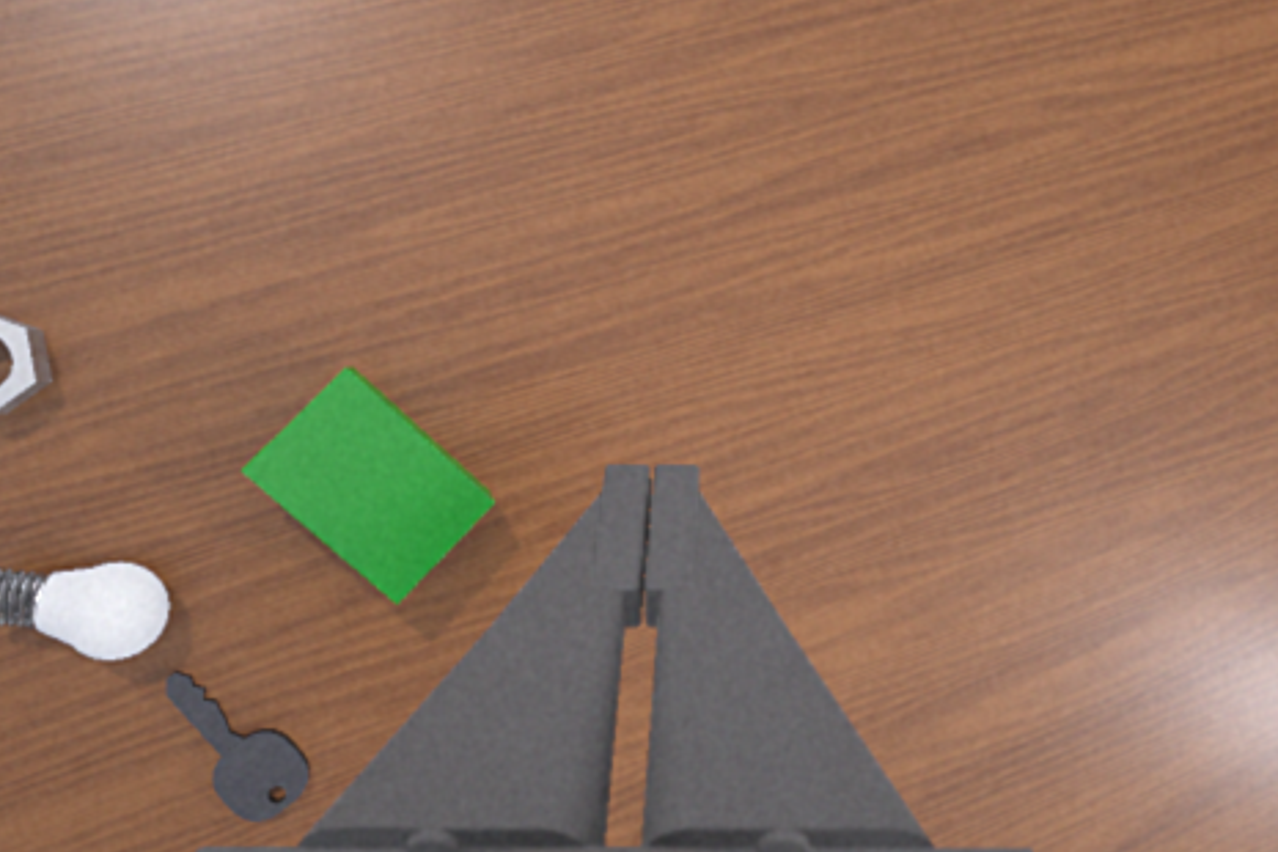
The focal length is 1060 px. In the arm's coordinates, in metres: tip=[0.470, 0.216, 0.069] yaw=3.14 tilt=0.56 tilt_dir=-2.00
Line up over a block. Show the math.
Block: at (369, 485)
Going straight down, the gripper lands at: (586, 446)
Error right in the picture ≈ -0.049 m
Error up in the picture ≈ -0.005 m
Picture right, in the arm's axes = (cos(yaw), sin(yaw)) = (cos(3.14), sin(3.14)) = (-1.000, 0.002)
Picture up, in the arm's axes = (-sin(yaw), cos(yaw)) = (-0.002, -1.000)
Move = error right × picture right + error up × picture up = -0.049 × (-1.000, 0.002) + (-0.005) × (-0.002, -1.000) = (0.049, 0.005) m
Target = tip + move = (0.470, 0.216) + (0.049, 0.005) = (0.519, 0.221) m
Distance to move = √(0.049² + 0.005²) = 0.049 m
Lined up before the move (within 0.02 m)? 0.049 ≥ 0.02, so no
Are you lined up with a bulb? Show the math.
Bulb: at (78, 606)
Going straight down, the gripper lands at: (586, 446)
Error right in the picture ≈ -0.106 m
Error up in the picture ≈ -0.029 m
Picture right, in the arm's axes = (cos(yaw), sin(yaw)) = (cos(3.14), sin(3.14)) = (-1.000, 0.002)
Picture up, in the arm's axes = (-sin(yaw), cos(yaw)) = (-0.002, -1.000)
Move = error right × picture right + error up × picture up = -0.106 × (-1.000, 0.002) + (-0.029) × (-0.002, -1.000) = (0.106, 0.029) m
Target = tip + move = (0.470, 0.216) + (0.106, 0.029) = (0.576, 0.245) m
Distance to move = √(0.106² + 0.029²) = 0.110 m
Lined up (within 0.02 m)? 0.110 ≥ 0.02, so no
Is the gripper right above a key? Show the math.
Key: at (243, 754)
Going straight down, the gripper lands at: (586, 446)
Error right in the picture ≈ -0.078 m
Error up in the picture ≈ -0.067 m
Picture right, in the arm's axes = (cos(yaw), sin(yaw)) = (cos(3.14), sin(3.14)) = (-1.000, 0.002)
Picture up, in the arm's axes = (-sin(yaw), cos(yaw)) = (-0.002, -1.000)
Move = error right × picture right + error up × picture up = -0.078 × (-1.000, 0.002) + (-0.067) × (-0.002, -1.000) = (0.078, 0.067) m
Target = tip + move = (0.470, 0.216) + (0.078, 0.067) = (0.548, 0.283) m
Distance to move = √(0.078² + 0.067²) = 0.103 m
Lined up (within 0.02 m)? 0.103 ≥ 0.02, so no
